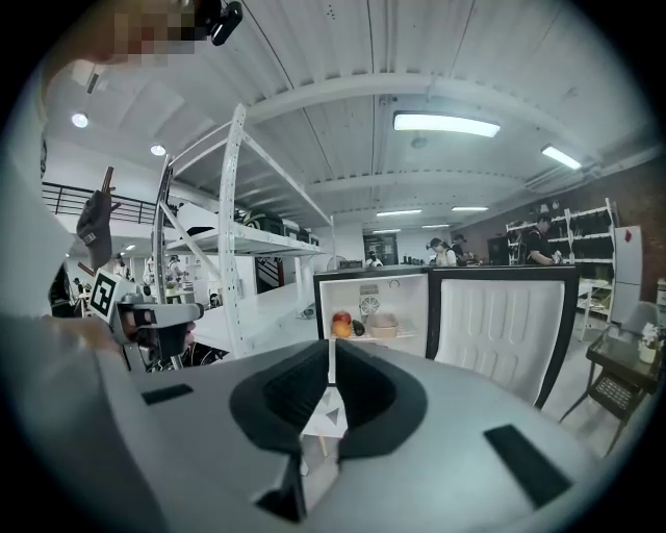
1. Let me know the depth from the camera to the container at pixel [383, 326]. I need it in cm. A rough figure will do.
57 cm
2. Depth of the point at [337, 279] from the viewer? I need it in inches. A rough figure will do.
21 in
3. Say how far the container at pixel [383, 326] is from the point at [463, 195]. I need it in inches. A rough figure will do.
186 in
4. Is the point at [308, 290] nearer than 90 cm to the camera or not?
No
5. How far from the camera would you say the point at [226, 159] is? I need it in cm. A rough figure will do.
45 cm
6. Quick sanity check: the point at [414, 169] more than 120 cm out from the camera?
Yes
